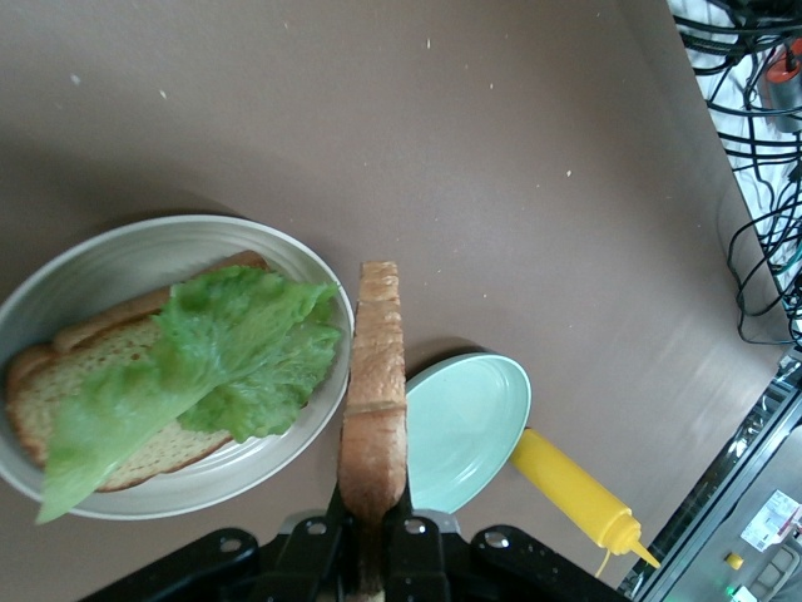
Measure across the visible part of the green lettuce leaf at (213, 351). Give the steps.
True size ≈ 16.2 cm
Opposite edges: (53, 433), (334, 290)
Apparent size = √((334 − 53)² + (433 − 290)²) = 315 px
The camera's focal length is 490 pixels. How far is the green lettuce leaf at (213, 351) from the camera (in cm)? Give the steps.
Depth = focal length × true size / apparent size = 490 × 16.2 / 315 = 25.2 cm
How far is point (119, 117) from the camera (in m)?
0.23
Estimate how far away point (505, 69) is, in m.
0.34
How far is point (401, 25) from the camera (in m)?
0.28
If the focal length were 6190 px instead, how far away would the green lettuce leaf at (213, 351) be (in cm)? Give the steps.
Depth = focal length × true size / apparent size = 6190 × 16.2 / 315 = 318.3 cm
